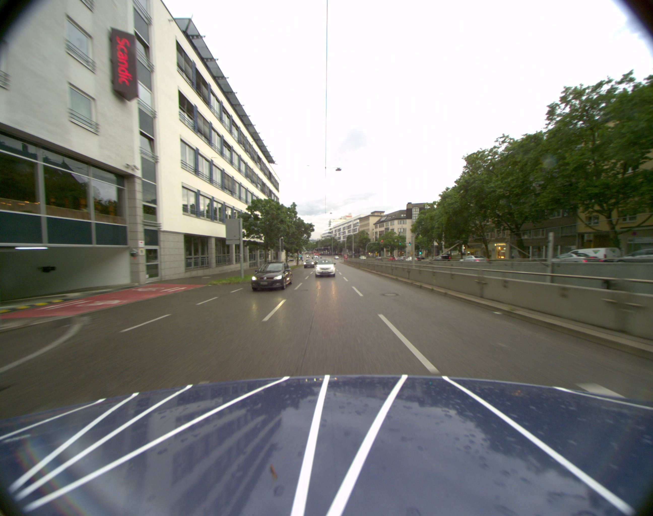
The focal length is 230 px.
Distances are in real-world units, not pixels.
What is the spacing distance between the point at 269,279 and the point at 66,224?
29.7 feet

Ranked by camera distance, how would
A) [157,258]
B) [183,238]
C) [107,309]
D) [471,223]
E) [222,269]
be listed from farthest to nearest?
[471,223], [222,269], [183,238], [157,258], [107,309]

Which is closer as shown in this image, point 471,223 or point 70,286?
point 70,286

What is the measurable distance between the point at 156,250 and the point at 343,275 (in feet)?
48.1

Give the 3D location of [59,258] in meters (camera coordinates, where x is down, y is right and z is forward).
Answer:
(-0.13, -15.69, 13.40)

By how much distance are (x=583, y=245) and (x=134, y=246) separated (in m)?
51.0

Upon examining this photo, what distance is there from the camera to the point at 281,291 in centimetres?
1181

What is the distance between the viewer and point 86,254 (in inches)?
527

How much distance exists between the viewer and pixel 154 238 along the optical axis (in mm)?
14534

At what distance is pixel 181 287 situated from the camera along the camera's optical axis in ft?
43.8

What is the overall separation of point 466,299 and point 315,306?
5288mm

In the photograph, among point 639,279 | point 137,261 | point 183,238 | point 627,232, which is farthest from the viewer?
point 627,232

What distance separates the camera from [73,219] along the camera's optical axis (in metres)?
10.5

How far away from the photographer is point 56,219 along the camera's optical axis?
972cm

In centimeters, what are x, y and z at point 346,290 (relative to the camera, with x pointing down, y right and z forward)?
(153, 94, 1165)

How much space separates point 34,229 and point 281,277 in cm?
971

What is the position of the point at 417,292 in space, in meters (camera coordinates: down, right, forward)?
(1.45, 4.09, 10.51)

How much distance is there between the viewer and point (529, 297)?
5622 millimetres

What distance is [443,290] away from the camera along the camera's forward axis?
9.73 meters

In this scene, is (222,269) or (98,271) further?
(222,269)

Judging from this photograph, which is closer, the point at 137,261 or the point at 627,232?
the point at 137,261

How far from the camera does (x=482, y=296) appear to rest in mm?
7351

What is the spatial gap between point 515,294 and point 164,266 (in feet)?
60.5
